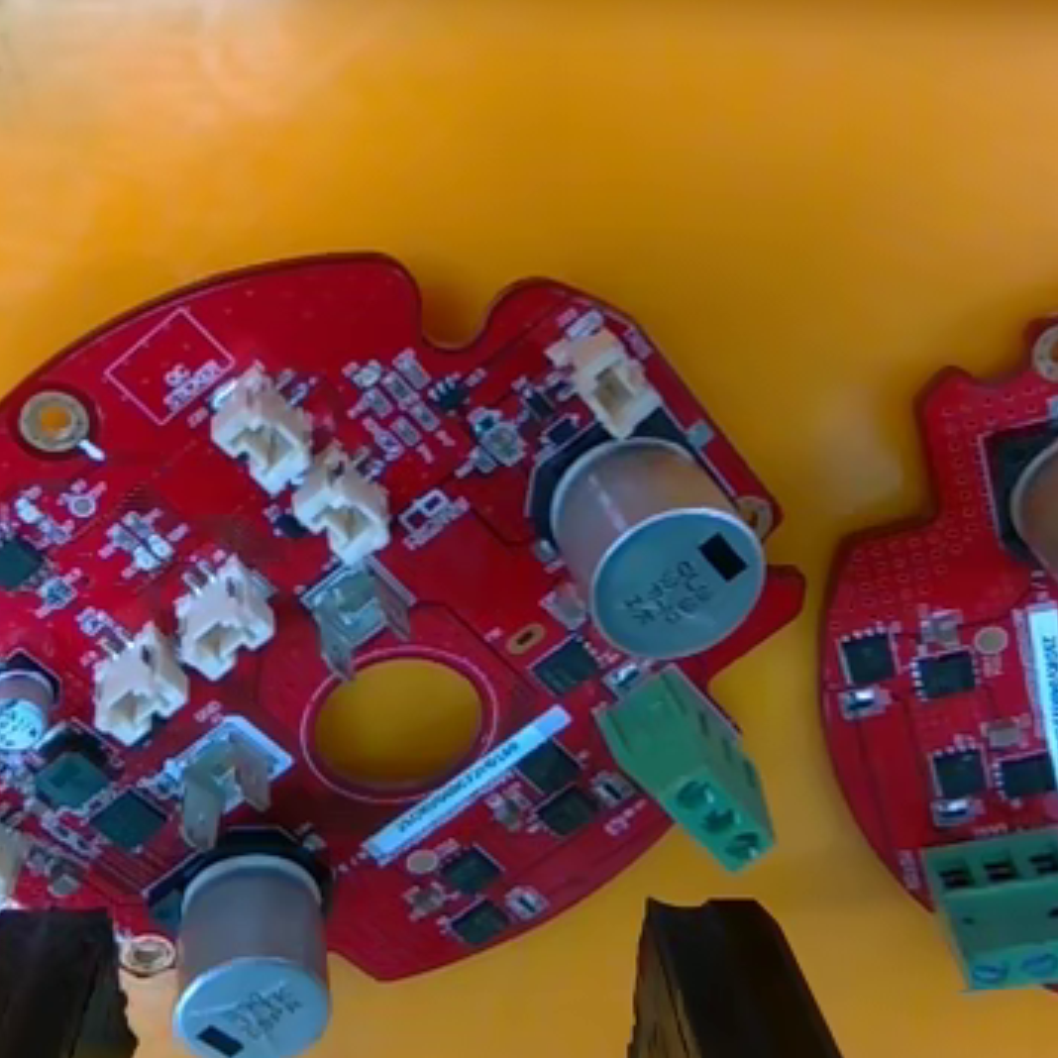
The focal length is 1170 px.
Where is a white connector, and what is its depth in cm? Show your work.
Pixel: (274, 441)
Edges: (222, 392), (304, 474)
Apparent size = √((304 - 222)² + (474 - 392)²) = 116 px
Real size ≈ 1.1 cm
Distance from the camera = focal length × real size / apparent size = 1170 × 1.1 / 116 = 11.1 cm
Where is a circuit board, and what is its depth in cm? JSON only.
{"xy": [102, 494], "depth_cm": 11.5}
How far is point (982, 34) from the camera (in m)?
0.113
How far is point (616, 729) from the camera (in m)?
0.126
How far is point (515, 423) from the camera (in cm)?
11.4
